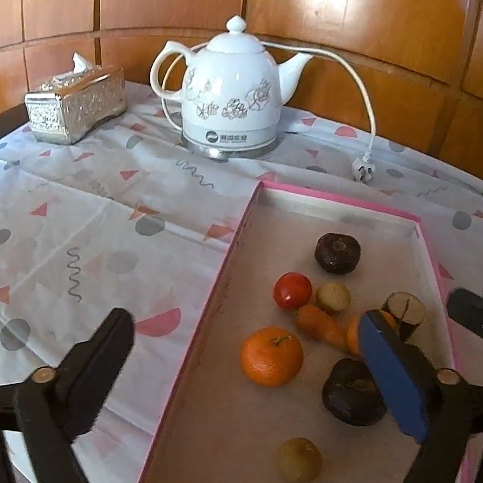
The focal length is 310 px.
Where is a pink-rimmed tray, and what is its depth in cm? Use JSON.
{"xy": [242, 226], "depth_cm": 27.5}
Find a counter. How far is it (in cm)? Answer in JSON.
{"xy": [46, 226], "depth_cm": 28.6}
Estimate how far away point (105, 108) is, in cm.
49.1
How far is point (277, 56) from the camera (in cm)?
48.2
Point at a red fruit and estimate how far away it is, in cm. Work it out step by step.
Location: (292, 289)
Edge pixels: (272, 291), (312, 291)
Size in the image = 312 - 272 = 40 px
Physical size: about 3.0 cm
Depth = focal length * physical size / size in the image = 310 * 3.0 / 40 = 23.2 cm
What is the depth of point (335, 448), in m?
0.15
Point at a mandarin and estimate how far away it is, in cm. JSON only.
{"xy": [271, 356], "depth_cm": 16.7}
